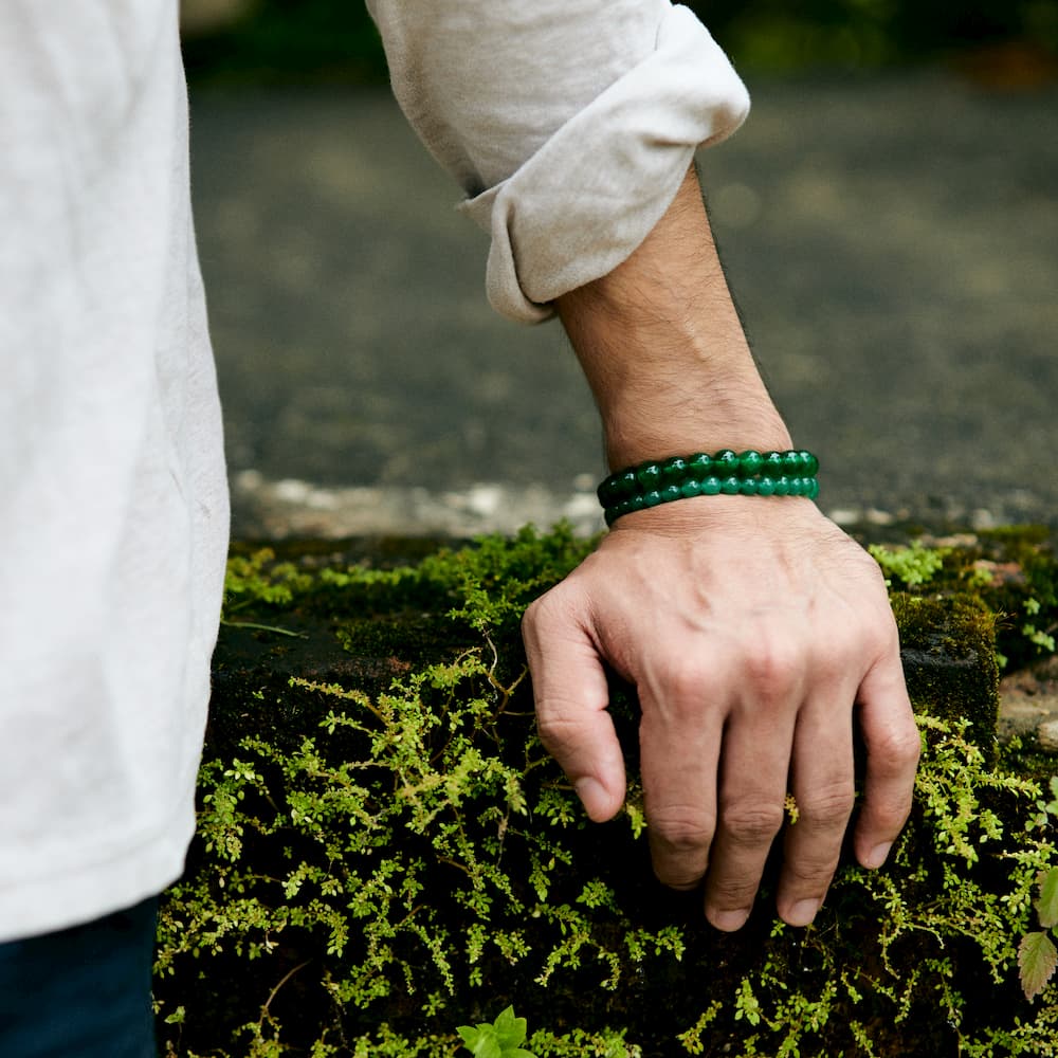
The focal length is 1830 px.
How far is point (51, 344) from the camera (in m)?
0.464
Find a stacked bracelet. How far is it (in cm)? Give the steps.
Location: (710, 478)
Edge pixels: (598, 491), (818, 468)
Size in the image = √((818 − 598)² + (491 − 468)²) = 221 px
True size ≈ 7.0 cm
Distance from the camera = focal length × true size / size in the image = 1830 × 7.0 / 221 = 58.0 cm
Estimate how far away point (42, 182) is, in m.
0.462
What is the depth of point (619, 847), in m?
0.615
